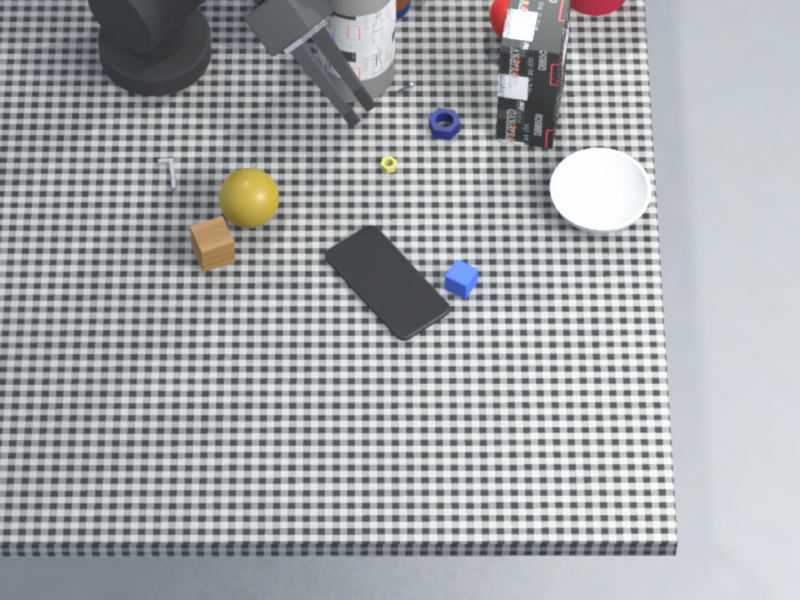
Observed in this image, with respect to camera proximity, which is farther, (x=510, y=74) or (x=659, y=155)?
(x=659, y=155)

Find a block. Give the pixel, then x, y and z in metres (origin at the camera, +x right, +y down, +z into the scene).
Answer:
[212, 244], at (-0.206, -0.061, 3.818)

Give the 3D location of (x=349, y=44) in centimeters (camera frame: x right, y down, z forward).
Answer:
(-5.7, -28.7, 389.4)

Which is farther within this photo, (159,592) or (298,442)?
(159,592)

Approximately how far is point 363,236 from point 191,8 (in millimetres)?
328

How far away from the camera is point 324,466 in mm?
3702

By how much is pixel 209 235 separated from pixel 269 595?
0.720 meters

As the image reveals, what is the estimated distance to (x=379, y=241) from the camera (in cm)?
385.9

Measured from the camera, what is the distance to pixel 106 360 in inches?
148.67

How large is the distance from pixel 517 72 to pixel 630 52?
23.3cm

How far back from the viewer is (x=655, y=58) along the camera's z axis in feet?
16.025

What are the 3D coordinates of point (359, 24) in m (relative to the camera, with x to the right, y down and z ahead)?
(-0.045, -0.307, 3.864)

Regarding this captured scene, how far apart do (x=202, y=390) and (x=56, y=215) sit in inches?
11.35

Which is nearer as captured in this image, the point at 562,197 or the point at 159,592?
the point at 562,197

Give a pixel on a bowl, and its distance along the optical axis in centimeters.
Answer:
[600,190], 390.7 centimeters

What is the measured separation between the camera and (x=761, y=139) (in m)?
4.805

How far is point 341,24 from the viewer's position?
3.868m

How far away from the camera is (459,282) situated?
380.6 centimetres

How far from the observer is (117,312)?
381.2 cm
